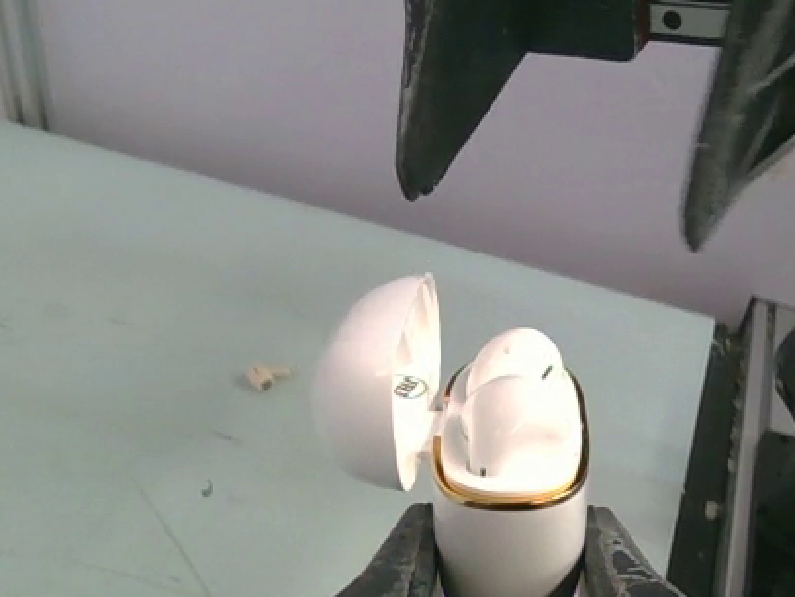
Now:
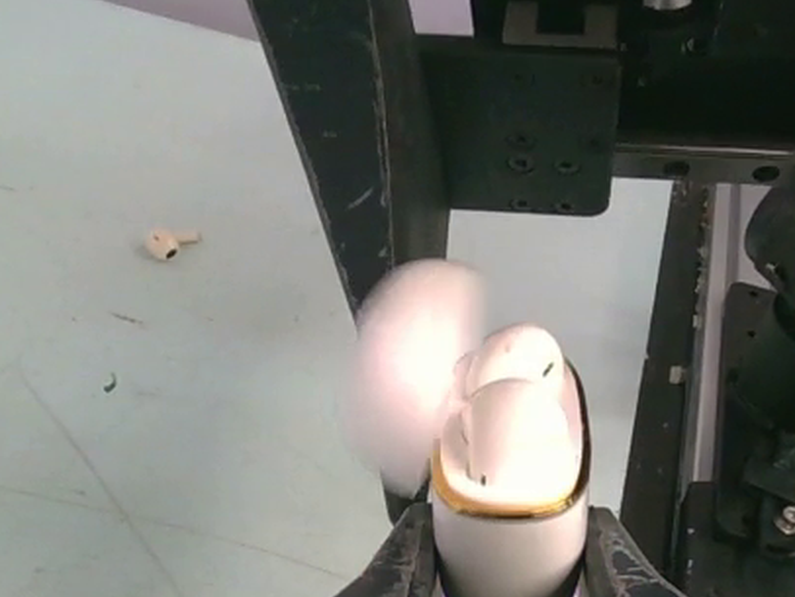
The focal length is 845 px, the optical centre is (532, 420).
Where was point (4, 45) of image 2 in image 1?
[141, 215]
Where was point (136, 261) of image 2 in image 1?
[236, 390]
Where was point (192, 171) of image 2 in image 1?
[289, 319]
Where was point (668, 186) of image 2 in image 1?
[706, 347]
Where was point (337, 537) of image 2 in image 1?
out of view
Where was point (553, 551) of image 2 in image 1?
moved
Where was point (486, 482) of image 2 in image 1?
moved
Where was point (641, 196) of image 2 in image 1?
[681, 354]
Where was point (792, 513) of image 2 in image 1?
out of view
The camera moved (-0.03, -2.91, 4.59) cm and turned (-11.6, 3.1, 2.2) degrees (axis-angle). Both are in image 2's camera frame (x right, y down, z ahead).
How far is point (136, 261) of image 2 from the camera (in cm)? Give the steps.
Same point in image 1: (236, 390)
Lens distortion: small
Without the rotation = (236, 390) rotated by (11.6, -3.1, -2.2) degrees = (170, 226)
Shift in y = 226 − 261 = -35 px
Pixels from centre = 226 − 420 = -194 px
Depth = (focal length × move down − pixels from centre × move ahead) / shift = (845 × (-2.91) − (-194) × 4.59) / (-35) = (-2458.95 − (-890.46)) / (-35) = -1568.49 / (-35) = 44.8 cm
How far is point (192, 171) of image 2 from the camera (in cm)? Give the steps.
Same point in image 1: (289, 319)
Lens distortion: small
Without the rotation = (289, 319) rotated by (11.6, -3.1, -2.2) degrees = (219, 146)
Shift in x = 219 − 192 = 27 px
Pixels from centre = 219 − 532 = -313 px
Depth = (focal length × move right − pixels from centre × move ahead) / shift = (845 × (-0.03) − (-313) × 4.59) / 27 = (-25.35 − (-1436.67)) / 27 = 1411.32 / 27 = 52.3 cm
